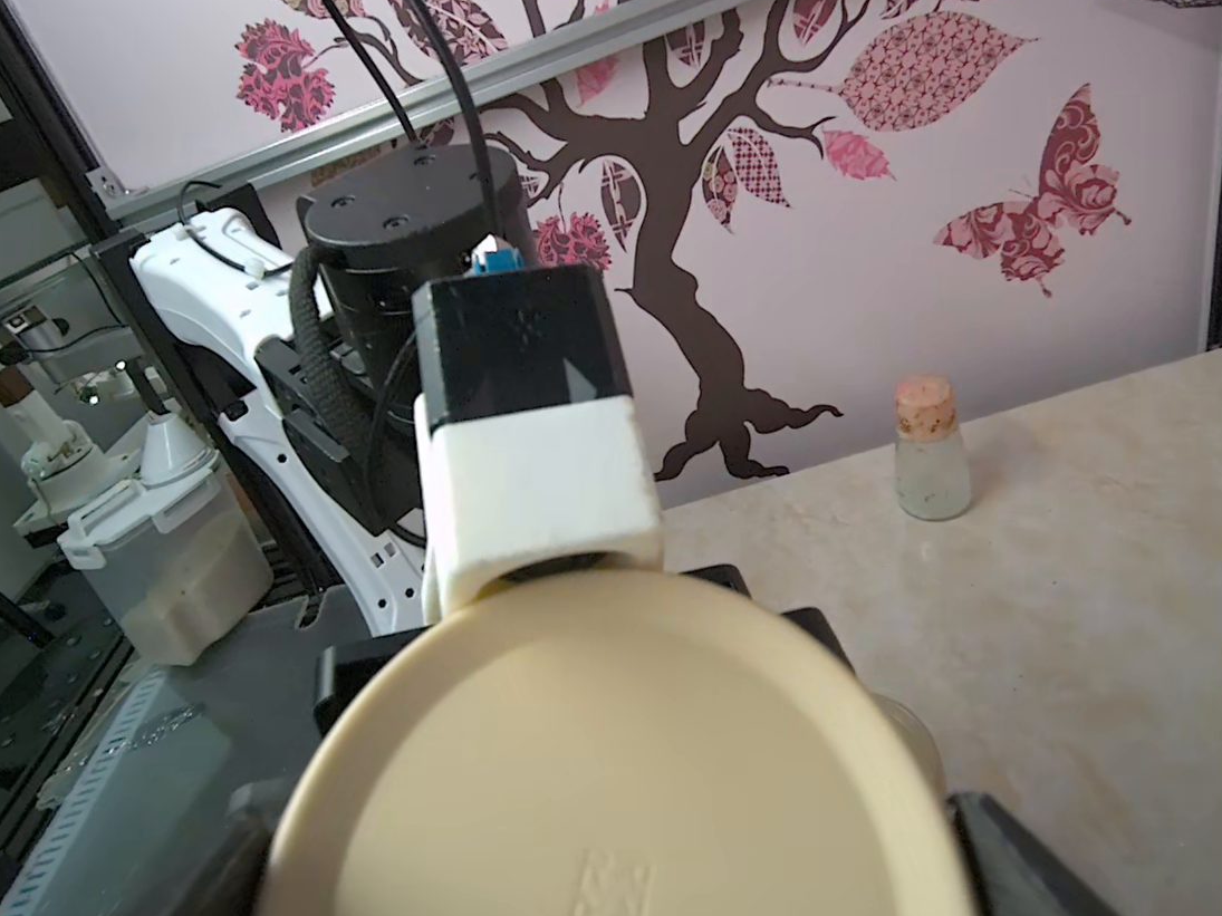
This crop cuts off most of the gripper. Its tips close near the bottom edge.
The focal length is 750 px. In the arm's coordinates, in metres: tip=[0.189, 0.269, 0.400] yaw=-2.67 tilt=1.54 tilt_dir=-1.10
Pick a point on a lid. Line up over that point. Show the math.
Lid: at (614, 888)
Spot straight below the gripper: (618, 848)
Offset right in the picture ~ 0.001 m
Offset up in the picture ~ -0.009 m
Picture right, in the arm's axes = (cos(yaw), sin(yaw)) = (cos(-2.67), sin(-2.67)) = (-0.891, -0.454)
Picture up, in the arm's axes = (-sin(yaw), cos(yaw)) = (0.454, -0.891)
Move = offset right * picture right + offset up * picture up = 0.001 * (-0.891, -0.454) + (-0.009) * (0.454, -0.891) = (-0.005, 0.008) m
New position = tip + move = (0.189, 0.269) + (-0.005, 0.008) = (0.184, 0.277) m
Length of the move = sqrt((-0.005)**2 + 0.008**2) = 0.009 m
Lined up to begin with (within 0.02 m)? 0.009 < 0.02, so yes
